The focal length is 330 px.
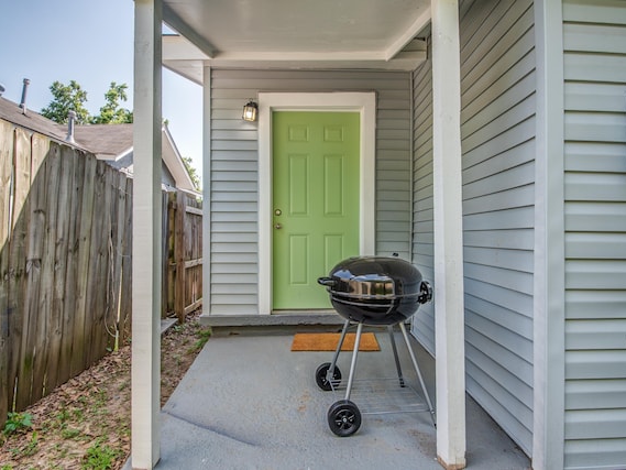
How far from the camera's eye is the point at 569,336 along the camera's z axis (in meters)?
1.43

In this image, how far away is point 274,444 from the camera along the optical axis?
1.64 meters

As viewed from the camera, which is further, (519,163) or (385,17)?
(385,17)

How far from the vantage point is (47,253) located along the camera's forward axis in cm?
208

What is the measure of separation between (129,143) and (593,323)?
8657 millimetres

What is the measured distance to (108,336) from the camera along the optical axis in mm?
2834

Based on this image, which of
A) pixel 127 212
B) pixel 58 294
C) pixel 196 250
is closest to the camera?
pixel 58 294

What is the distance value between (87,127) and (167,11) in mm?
8955

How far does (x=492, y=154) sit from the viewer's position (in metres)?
1.88

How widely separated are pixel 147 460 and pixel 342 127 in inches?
115

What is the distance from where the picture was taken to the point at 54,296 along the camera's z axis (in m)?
2.14

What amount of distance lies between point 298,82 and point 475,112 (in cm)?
177

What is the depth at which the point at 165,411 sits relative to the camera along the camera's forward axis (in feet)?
6.29

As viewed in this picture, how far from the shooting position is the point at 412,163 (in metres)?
3.30

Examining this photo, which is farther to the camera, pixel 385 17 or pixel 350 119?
pixel 350 119

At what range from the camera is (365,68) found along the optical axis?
3223 mm

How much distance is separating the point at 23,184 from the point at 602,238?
9.59ft

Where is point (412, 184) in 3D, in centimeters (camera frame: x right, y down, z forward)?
(98, -50, 330)

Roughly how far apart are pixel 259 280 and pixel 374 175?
4.93 ft

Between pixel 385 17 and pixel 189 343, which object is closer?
pixel 385 17

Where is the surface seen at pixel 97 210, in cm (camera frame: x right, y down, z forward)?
(-165, -19, 258)

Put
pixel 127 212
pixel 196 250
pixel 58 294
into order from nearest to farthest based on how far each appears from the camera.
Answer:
pixel 58 294
pixel 127 212
pixel 196 250

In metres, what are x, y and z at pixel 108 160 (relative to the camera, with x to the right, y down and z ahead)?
(-4.26, -1.56, 7.01)
